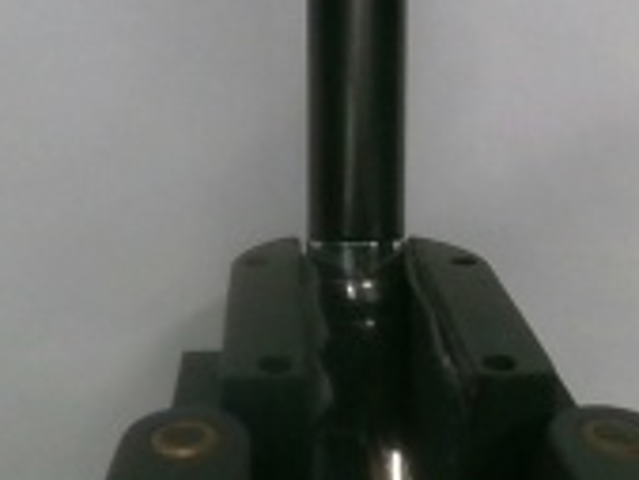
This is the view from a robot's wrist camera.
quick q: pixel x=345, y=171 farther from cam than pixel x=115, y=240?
no

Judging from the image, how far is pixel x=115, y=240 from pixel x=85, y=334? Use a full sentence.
From pixel x=115, y=240 to pixel x=85, y=334 it is 0.016 m.

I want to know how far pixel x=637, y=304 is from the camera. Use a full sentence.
Relative to the camera, pixel x=637, y=304 sits at a depth of 0.144 m.

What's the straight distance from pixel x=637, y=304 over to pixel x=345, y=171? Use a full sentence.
As the crow flies, pixel x=637, y=304 to pixel x=345, y=171 is 0.081 m.

